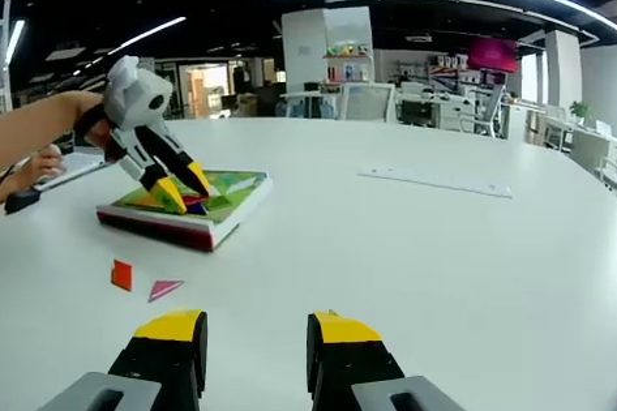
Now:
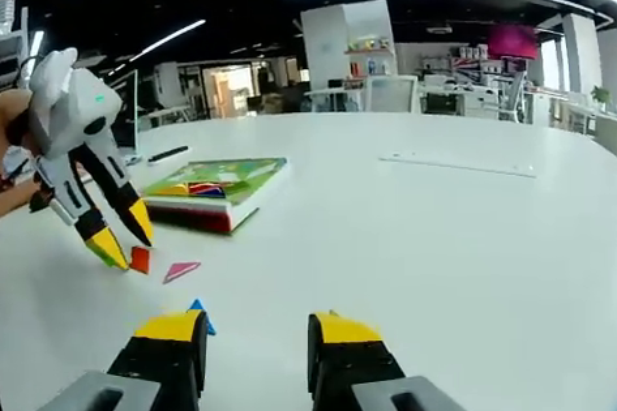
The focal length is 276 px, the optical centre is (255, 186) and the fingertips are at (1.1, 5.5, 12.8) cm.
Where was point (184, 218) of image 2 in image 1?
[165, 234]
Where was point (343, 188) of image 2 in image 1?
[323, 206]
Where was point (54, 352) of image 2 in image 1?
[41, 365]
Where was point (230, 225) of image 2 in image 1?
[212, 242]
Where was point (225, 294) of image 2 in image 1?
[214, 308]
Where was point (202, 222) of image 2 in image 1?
[184, 238]
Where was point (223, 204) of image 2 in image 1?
[205, 222]
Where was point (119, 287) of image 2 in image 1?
[102, 303]
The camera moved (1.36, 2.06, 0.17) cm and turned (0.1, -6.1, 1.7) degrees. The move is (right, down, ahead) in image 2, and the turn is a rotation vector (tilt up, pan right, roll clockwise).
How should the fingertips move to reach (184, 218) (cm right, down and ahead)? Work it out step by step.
In image 1: (165, 234)
Lens distortion: too large to triangulate
Depth by eye ≈ 33.6 cm
Right of the camera ≈ -8.9 cm
Down from the camera ≈ 4.0 cm
Offset = (right, down, depth) − fingertips = (-8.9, 4.0, 33.6) − (1.1, 5.5, 12.8) = (-10.0, -1.5, 20.8) cm
Is that point where the fingertips would close? no
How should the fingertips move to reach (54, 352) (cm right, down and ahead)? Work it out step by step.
In image 1: (41, 365)
Lens distortion: too large to triangulate
Depth by eye ≈ 14.2 cm
Right of the camera ≈ -15.8 cm
Down from the camera ≈ 13.0 cm
Offset = (right, down, depth) − fingertips = (-15.8, 13.0, 14.2) − (1.1, 5.5, 12.8) = (-16.9, 7.5, 1.4) cm
Is that point where the fingertips would close? no
